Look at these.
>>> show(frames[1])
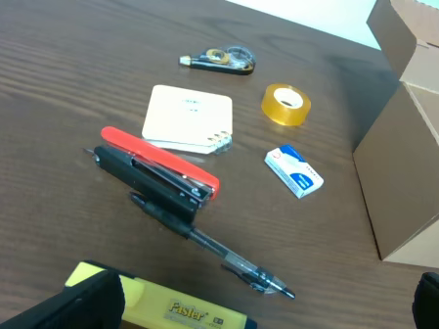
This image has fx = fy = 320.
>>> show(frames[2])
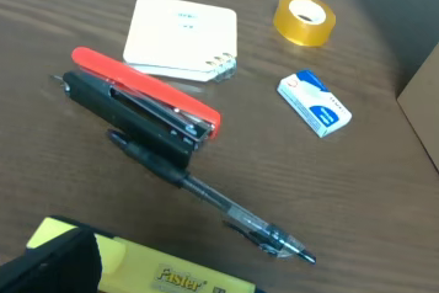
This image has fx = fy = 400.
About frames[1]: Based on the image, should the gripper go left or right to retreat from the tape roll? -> Left.
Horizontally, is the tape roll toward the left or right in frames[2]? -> Right.
